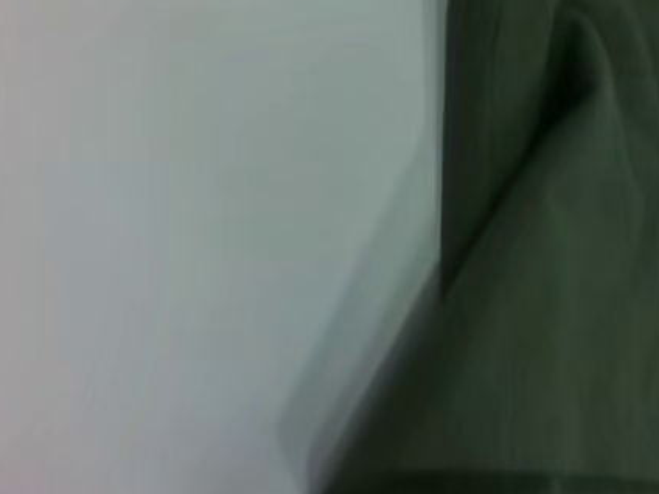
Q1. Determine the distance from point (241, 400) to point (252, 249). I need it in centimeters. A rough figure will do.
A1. 3 centimeters.

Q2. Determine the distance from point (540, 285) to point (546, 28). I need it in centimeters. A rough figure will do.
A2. 6 centimeters.

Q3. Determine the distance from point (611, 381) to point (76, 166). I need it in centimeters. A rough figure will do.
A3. 16 centimeters.

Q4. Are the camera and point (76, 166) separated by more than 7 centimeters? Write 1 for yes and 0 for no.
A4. 1

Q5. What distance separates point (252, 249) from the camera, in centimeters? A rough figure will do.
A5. 17 centimeters.

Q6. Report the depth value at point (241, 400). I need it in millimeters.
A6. 162 millimeters.

